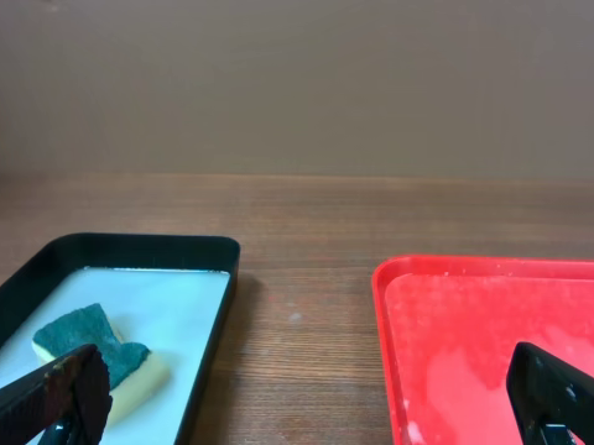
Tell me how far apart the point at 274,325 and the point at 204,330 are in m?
0.06

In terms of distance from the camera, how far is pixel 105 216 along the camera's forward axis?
20.34 inches

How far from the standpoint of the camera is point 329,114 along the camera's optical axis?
1.868 ft

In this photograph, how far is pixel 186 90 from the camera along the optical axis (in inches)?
22.42

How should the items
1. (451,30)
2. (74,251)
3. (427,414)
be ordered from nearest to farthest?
(427,414)
(74,251)
(451,30)

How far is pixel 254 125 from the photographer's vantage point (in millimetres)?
588

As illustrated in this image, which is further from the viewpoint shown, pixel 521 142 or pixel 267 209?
pixel 521 142

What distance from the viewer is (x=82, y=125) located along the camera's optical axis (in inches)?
23.97

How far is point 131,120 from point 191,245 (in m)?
0.30

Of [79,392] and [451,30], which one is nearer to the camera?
[79,392]

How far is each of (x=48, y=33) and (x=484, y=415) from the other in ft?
2.17

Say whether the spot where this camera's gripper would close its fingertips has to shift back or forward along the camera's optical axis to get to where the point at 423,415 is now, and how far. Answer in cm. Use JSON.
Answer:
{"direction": "forward", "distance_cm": 17.0}

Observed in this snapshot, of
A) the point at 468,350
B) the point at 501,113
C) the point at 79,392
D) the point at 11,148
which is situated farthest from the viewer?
the point at 11,148

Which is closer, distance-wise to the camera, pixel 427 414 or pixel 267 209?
pixel 427 414

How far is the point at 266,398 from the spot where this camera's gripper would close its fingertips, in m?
0.21

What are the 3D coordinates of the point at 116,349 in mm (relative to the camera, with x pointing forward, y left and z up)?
(283, 126, -89)

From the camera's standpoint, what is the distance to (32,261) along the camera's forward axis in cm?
36.1

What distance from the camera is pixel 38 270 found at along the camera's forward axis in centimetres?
36.8

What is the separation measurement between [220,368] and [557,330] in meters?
0.28

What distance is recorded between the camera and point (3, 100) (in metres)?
0.60

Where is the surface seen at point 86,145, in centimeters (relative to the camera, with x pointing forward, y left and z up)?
(62.5, 32.4, 11.9)

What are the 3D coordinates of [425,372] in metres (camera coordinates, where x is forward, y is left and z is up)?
(0.295, -0.095, -0.112)

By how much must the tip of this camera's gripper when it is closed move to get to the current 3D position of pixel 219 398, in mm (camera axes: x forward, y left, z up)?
(187, 56, -90)

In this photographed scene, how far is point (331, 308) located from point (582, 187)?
45.6 cm

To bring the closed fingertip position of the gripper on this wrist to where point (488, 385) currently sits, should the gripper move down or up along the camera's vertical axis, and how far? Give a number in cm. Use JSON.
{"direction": "down", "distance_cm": 8.4}

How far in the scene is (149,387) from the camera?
27.5 cm

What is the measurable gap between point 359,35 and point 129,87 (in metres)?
0.33
